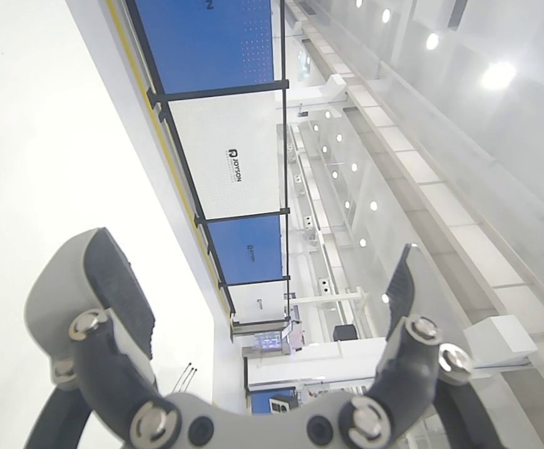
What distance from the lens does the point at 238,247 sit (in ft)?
9.360

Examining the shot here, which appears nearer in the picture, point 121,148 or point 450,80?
point 121,148

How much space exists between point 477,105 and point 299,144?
12.771 feet

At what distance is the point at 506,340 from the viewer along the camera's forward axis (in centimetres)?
247.0

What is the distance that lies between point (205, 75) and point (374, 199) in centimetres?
389.2

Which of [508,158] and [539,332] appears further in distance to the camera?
[508,158]

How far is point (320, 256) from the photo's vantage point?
227.86 inches

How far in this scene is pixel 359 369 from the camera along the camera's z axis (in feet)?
12.575

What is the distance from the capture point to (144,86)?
203.0cm

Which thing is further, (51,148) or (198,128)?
(198,128)

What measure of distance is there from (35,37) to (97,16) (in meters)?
1.726

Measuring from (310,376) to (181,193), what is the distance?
2.957 meters

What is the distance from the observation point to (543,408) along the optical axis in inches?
101.39

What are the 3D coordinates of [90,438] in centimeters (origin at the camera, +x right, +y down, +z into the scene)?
(-20.0, 23.5, 29.6)

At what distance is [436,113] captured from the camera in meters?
3.929

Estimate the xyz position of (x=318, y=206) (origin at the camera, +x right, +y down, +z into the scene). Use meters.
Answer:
(1.015, -0.373, 6.297)

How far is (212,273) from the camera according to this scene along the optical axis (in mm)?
3148

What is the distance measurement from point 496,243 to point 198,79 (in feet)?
11.338

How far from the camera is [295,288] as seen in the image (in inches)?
211.01

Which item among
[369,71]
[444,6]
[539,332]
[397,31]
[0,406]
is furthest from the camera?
[369,71]

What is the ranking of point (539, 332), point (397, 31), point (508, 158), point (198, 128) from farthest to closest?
point (397, 31) > point (508, 158) > point (539, 332) > point (198, 128)

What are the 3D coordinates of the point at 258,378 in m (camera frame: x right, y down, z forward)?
(-0.181, 2.086, 3.846)

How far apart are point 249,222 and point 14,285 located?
245.5 centimetres
